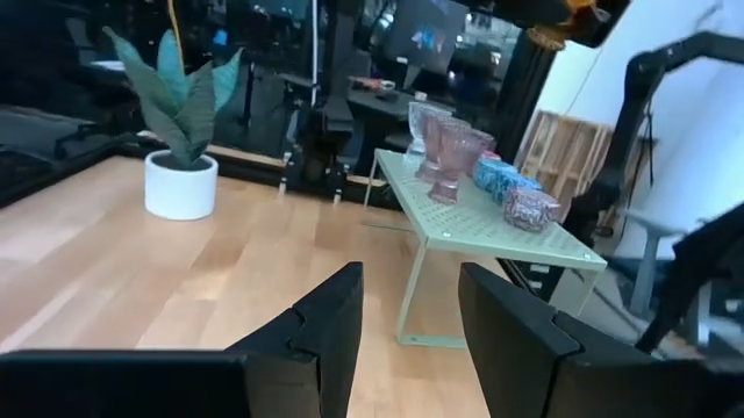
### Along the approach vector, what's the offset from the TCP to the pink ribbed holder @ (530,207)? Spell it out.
thirty-one centimetres

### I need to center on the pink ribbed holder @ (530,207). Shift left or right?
right

